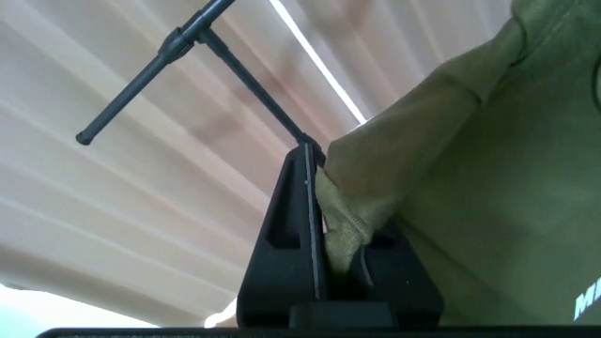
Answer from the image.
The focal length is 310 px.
Input: Compared with the point at x=229, y=234, is the point at x=141, y=305 closer to the camera? Answer yes or no.
Output: no
Input: Which is the more faraway one, the point at x=180, y=143 or the point at x=154, y=243?
Output: point at x=154, y=243
Input: Along the viewing direction, how far away is the point at x=94, y=240? (Unit: mm) Digits only.
Output: 1115
Input: From the camera, how far is the point at x=178, y=238? (Unit: mm) Digits only.
Output: 1156
